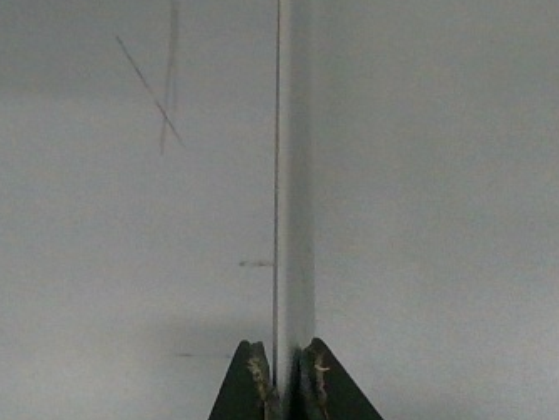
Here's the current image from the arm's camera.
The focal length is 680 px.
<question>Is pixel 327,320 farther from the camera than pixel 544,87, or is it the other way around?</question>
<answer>pixel 544,87</answer>
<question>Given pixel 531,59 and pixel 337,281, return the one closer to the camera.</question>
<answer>pixel 337,281</answer>
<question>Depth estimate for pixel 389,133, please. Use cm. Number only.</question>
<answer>13.0</answer>
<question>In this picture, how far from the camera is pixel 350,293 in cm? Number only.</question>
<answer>11.7</answer>
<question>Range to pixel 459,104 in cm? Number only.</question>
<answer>13.4</answer>
